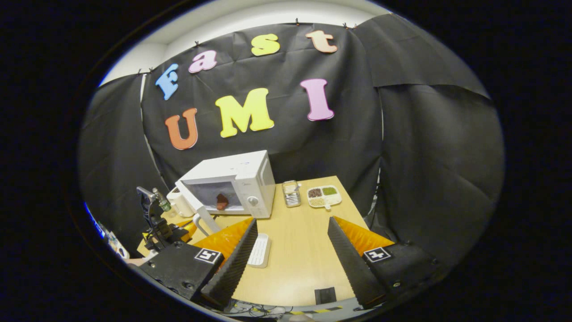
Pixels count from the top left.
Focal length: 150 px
Q1. Which one is deeper in the image, the spot at pixel x=370, y=143 or the white microwave oven near x=243, y=176?
A1. the spot at pixel x=370, y=143

Q2. Determine whether the spot at pixel x=348, y=84 or the spot at pixel x=301, y=233 is closer to the camera.
A2. the spot at pixel x=301, y=233

Q3. Does the spot at pixel x=242, y=182 appear deeper in the image than the spot at pixel x=303, y=155?
A3. no

Q4. How far off is the spot at pixel x=370, y=143 from the white microwave oven near x=243, y=176?
A4. 0.832 m

Q5. Estimate the distance from the camera to the spot at pixel x=292, y=82.
A5. 0.733 m

Q6. If I'm looking through this camera, how far away is the spot at pixel x=312, y=127?
A6. 0.823 m

